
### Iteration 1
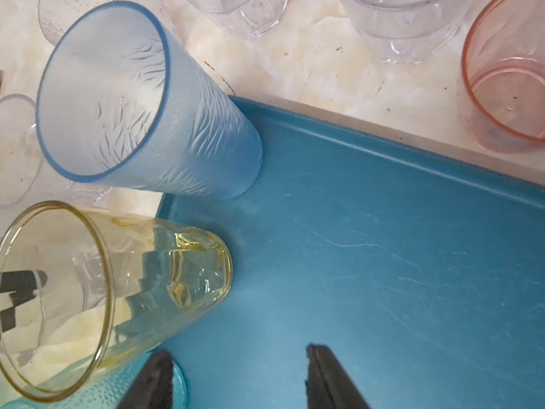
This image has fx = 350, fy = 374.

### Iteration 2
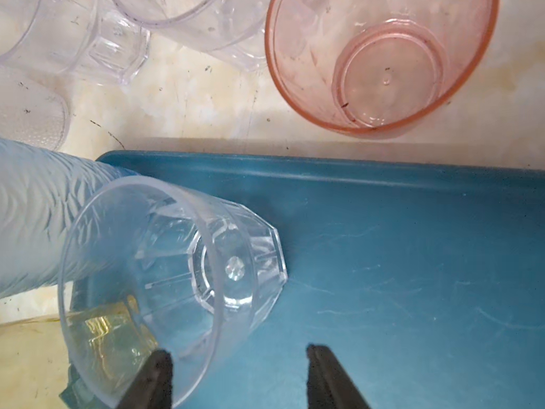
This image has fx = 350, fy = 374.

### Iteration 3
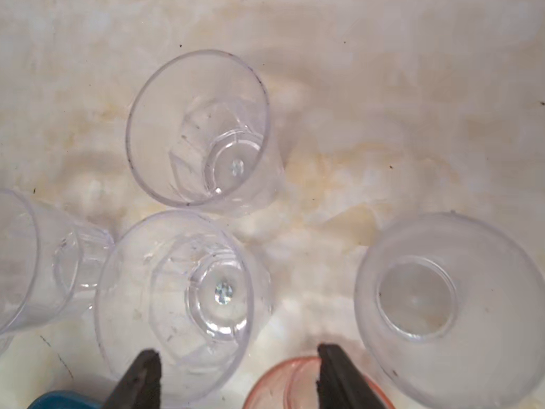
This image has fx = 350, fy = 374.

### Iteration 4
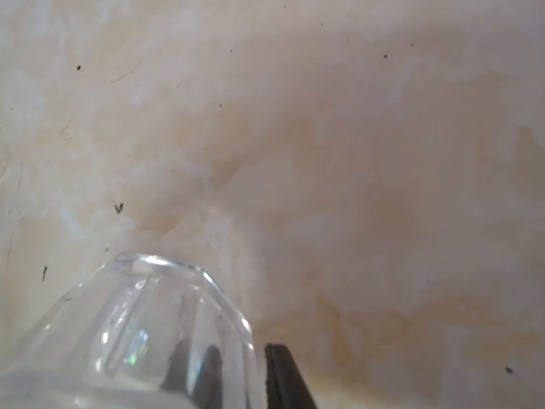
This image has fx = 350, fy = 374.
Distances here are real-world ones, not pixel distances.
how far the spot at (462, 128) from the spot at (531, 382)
7.2 centimetres

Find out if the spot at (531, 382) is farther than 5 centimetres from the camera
Yes

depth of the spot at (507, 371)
11.4 centimetres

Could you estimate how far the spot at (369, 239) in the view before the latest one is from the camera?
24.8 centimetres

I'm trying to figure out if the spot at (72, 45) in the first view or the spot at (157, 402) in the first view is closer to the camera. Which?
The spot at (157, 402) in the first view

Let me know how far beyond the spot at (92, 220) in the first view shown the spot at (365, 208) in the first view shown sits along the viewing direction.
10.0 centimetres

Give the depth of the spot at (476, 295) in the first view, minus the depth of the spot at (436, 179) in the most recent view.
11.1 centimetres

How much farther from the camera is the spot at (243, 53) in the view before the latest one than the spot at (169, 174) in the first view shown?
11.7 centimetres

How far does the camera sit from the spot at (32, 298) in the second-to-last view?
19.1 centimetres

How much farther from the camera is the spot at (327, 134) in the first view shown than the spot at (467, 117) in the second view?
8.5 centimetres

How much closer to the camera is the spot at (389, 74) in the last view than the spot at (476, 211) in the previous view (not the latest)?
11.1 centimetres

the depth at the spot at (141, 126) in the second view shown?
25.6 centimetres

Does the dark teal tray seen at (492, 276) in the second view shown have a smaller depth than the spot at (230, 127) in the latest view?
No

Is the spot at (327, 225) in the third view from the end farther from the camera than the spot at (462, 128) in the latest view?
Yes

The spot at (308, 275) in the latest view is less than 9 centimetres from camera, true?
No

